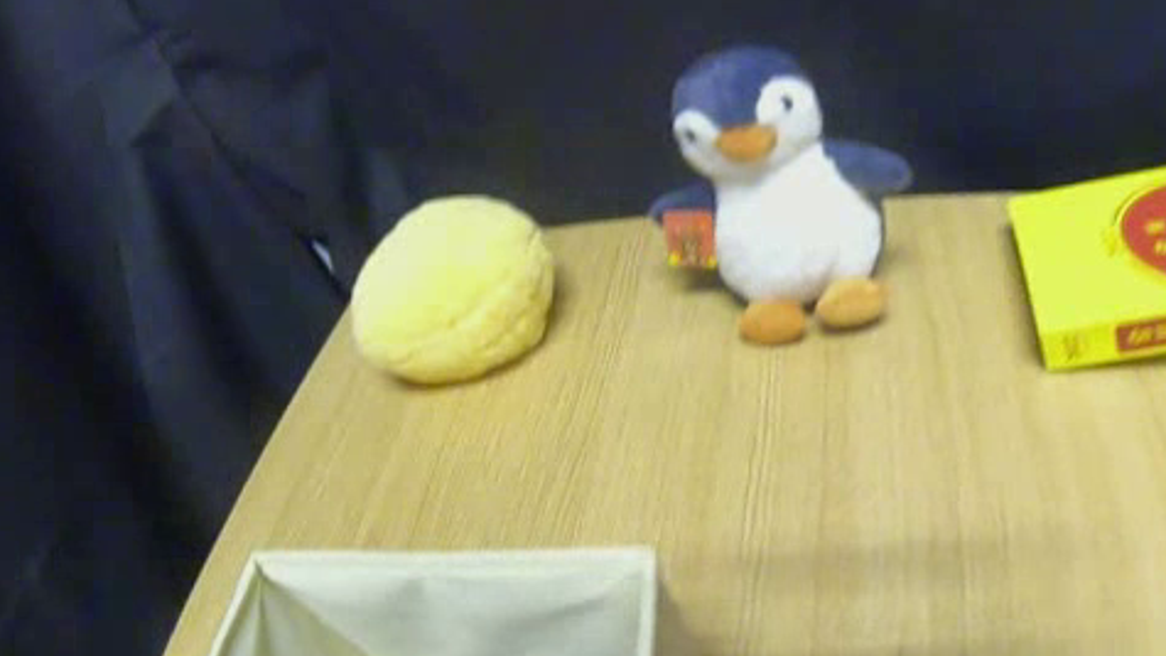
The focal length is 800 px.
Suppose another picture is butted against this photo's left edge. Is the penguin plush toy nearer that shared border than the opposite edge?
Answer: no
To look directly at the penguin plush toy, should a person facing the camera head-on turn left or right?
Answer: left
